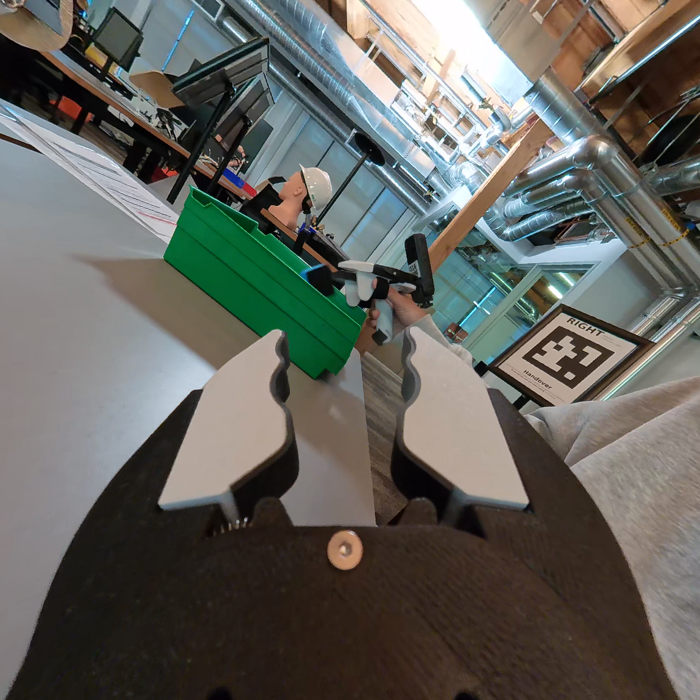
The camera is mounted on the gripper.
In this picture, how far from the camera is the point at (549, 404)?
Around 772 mm.

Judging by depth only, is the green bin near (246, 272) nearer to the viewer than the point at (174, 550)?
No.

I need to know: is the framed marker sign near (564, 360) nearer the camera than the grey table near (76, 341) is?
No.

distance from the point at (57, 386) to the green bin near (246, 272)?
Around 252 mm.

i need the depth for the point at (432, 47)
Around 3409 mm.

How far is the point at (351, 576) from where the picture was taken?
Around 47 mm.

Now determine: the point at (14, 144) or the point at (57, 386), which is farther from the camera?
The point at (14, 144).

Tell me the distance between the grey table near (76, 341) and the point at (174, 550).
Around 211 mm.

